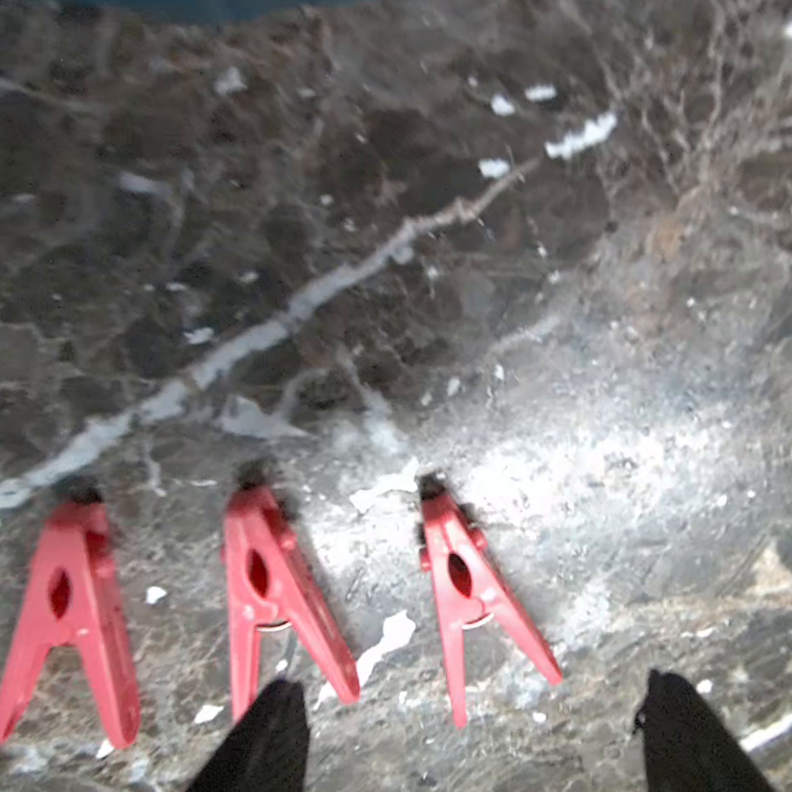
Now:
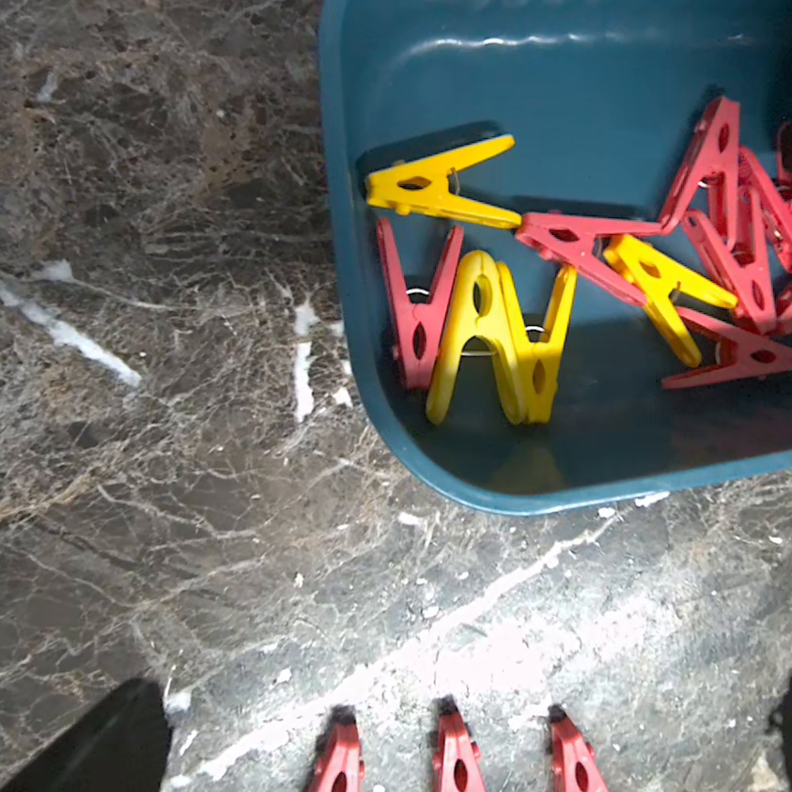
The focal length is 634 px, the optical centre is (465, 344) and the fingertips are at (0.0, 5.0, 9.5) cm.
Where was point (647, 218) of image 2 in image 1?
out of view
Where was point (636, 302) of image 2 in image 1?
out of view
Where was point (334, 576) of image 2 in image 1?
[25, 279]
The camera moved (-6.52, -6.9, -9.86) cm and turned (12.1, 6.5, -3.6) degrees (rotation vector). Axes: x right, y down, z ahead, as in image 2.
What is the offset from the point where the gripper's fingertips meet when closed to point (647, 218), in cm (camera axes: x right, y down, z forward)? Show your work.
Match in image 1: out of view, so can't triangulate
Depth ≈ 25.2 cm
Right of the camera ≈ 7.2 cm
Down from the camera ≈ -4.7 cm
Offset = (right, down, depth) - fingertips = (7.2, -4.7, 25.2) - (0.0, 5.0, 9.5) = (7.2, -9.7, 15.7) cm
Would closing now pinch that exact spot? no
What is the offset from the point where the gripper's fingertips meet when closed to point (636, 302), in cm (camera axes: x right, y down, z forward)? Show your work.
Match in image 1: out of view, so can't triangulate
Depth ≈ 24.3 cm
Right of the camera = (x - centre x) × depth / focal length = (636 - 465) × 24.3 / 634 = 6.6 cm
Down from the camera = (y - centre y) × depth / focal length = (302 - 344) × 24.3 / 634 = -1.6 cm
Offset = (right, down, depth) - fingertips = (6.6, -1.6, 24.3) - (0.0, 5.0, 9.5) = (6.6, -6.6, 14.8) cm
Would closing now pinch that exact spot? no
